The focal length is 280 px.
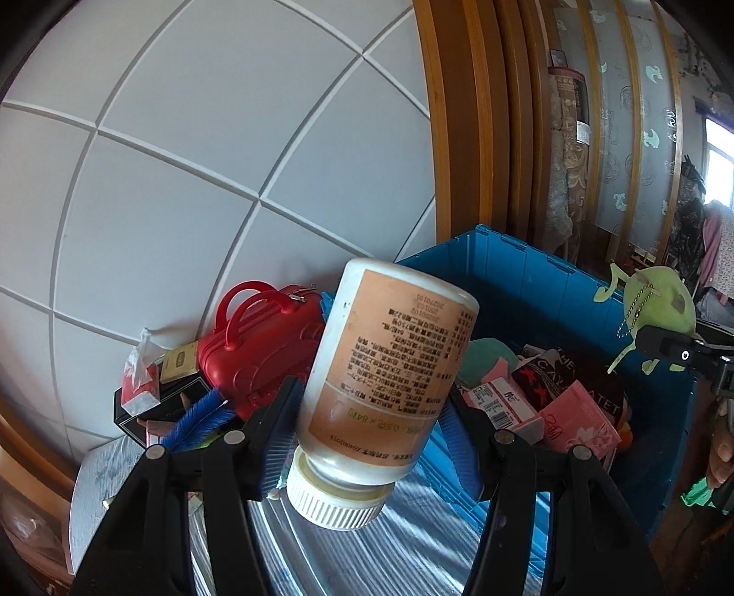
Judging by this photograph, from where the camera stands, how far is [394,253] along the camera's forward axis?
2.587 ft

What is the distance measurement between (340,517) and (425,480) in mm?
466

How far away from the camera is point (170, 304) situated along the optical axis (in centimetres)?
52.6

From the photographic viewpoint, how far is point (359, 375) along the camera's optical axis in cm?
8.1

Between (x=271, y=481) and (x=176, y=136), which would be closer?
(x=271, y=481)

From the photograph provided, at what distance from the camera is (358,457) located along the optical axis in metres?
0.080

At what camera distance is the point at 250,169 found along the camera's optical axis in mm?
489

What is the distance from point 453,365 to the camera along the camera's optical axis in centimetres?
8.7

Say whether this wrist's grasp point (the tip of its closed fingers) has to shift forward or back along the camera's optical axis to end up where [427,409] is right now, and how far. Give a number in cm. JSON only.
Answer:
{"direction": "back", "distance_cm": 4.6}

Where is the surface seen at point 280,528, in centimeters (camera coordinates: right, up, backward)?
(-16.4, -41.4, -40.0)

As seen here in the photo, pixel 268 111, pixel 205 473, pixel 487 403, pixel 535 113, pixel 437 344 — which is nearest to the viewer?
pixel 205 473

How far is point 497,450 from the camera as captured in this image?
6.9 centimetres

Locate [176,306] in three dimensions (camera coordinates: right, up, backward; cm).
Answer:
(-43.1, 1.1, -53.7)

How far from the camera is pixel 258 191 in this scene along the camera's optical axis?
52.2cm

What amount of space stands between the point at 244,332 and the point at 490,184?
2.245 feet

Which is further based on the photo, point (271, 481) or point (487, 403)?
point (487, 403)

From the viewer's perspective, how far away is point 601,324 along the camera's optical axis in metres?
0.391

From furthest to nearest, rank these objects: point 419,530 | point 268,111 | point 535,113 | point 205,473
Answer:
point 535,113, point 268,111, point 419,530, point 205,473

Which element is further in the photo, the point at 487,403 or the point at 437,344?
the point at 487,403

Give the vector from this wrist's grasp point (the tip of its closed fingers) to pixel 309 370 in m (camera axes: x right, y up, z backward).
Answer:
(-0.124, -0.095, -0.465)

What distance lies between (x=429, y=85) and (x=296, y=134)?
1.095 feet

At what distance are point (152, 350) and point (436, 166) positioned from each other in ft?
2.652

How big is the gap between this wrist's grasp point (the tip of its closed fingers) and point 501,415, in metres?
0.271

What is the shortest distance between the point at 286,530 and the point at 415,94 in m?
1.020

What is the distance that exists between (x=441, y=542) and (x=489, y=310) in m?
0.526

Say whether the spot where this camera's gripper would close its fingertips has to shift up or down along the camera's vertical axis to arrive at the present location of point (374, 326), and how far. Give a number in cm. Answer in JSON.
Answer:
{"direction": "up", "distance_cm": 3.0}

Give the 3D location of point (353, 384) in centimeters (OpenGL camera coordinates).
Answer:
(-0.4, -2.2, -8.1)
